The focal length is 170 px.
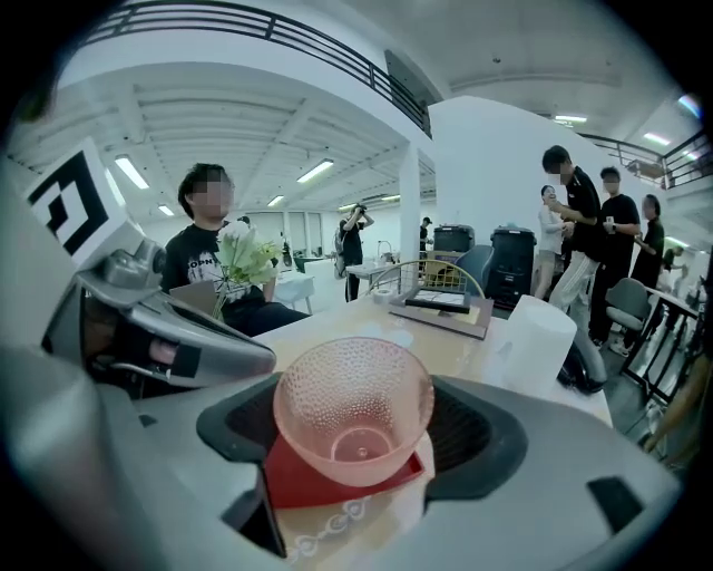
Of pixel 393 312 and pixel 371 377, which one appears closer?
pixel 371 377

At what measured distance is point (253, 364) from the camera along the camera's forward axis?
95 mm

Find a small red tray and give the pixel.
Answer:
(298, 483)

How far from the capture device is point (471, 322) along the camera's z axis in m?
0.294

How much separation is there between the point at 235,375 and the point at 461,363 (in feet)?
0.971

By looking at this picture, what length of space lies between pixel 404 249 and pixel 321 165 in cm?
196.2

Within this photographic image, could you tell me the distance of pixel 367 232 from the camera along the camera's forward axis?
520.4 centimetres

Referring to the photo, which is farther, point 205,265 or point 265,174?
point 265,174

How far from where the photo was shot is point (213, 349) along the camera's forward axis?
0.074 m

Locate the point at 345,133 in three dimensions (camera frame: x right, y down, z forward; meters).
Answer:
(-0.154, -2.337, 1.968)

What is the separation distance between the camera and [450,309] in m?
0.346

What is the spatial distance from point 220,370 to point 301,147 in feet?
10.666

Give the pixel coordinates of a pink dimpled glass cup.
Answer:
(353, 419)

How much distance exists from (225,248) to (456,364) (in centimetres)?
43.9

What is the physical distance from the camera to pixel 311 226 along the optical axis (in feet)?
16.162

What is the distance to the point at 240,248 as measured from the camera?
0.247 metres

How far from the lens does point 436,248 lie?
2.229m

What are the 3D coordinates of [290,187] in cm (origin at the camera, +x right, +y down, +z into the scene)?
(-169.3, -262.2, 376.6)

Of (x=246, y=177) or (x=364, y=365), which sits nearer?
(x=364, y=365)
